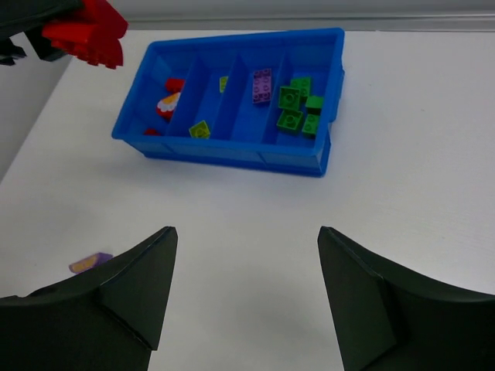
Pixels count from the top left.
Real-world size, the blue tray at (244,57) vs the green brick at (289,100): the larger one is the blue tray.
In camera directions, the green brick at (289,100) must be moved to the purple brick at (261,77) by 1.6 inches left, 2.0 inches up and 1.7 inches forward.
To get to the spot where the blue tray at (244,57) is, the green brick at (289,100) should go, by the camera's axes, 2.8 inches left, 3.4 inches up and 1.8 inches forward.
